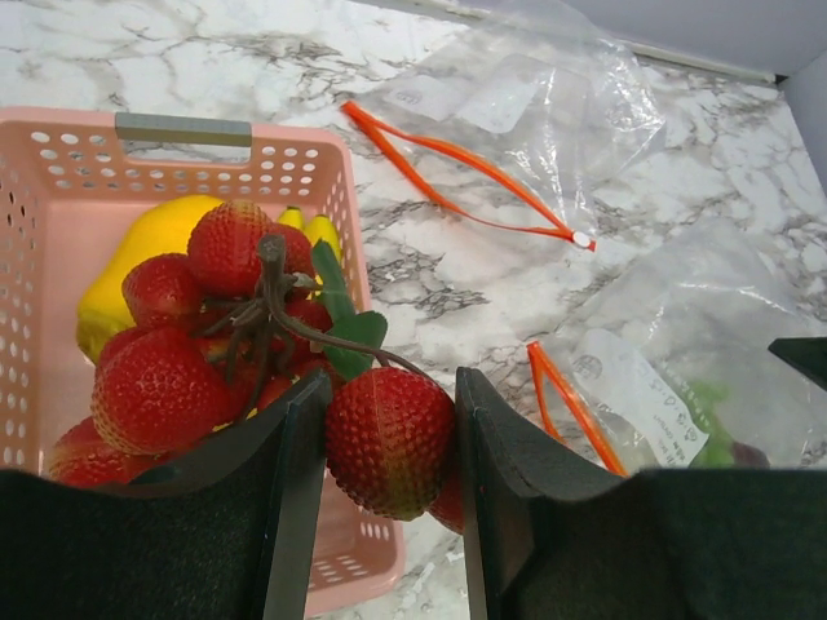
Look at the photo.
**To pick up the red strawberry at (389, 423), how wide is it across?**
Roughly 0.032 meters.

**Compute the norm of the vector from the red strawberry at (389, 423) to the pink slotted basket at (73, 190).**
Roughly 0.342 meters.

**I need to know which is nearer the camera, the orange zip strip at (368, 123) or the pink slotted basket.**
The pink slotted basket.

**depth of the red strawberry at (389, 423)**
Roughly 0.121 meters.

